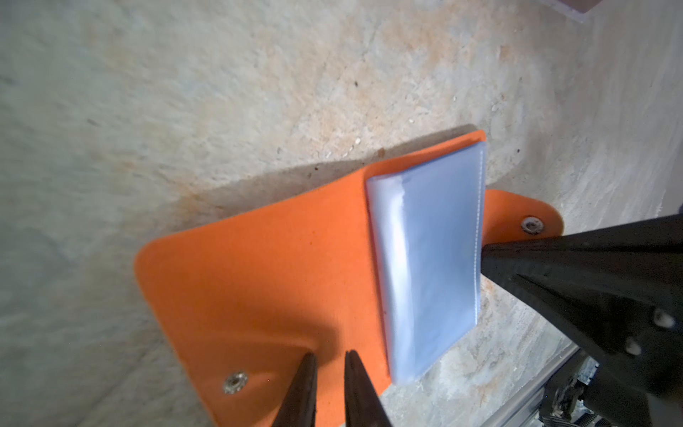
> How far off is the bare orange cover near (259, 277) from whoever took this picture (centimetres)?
Depth: 7.7 cm.
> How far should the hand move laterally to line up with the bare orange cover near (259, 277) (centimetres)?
I'd say 2.2 cm left.
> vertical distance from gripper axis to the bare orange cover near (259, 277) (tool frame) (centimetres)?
I'd say 4.0 cm up.
